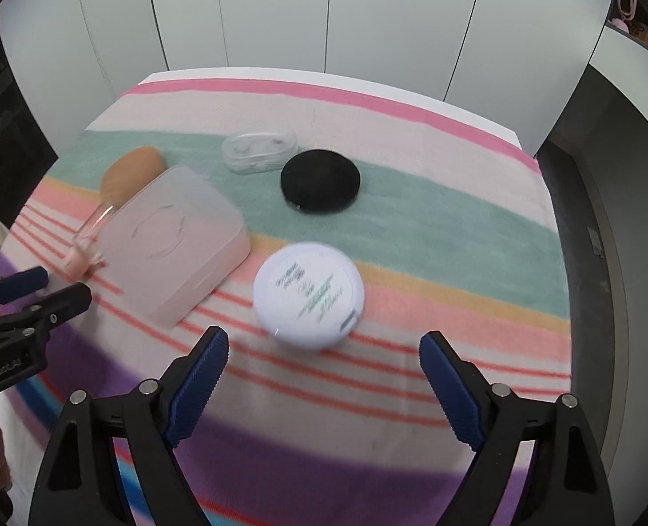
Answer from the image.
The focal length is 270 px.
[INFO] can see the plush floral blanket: Nope
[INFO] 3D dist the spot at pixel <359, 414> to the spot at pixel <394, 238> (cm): 11
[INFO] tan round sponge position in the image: <131, 166>
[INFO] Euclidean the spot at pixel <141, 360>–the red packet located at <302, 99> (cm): Not found
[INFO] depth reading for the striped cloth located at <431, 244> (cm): 17
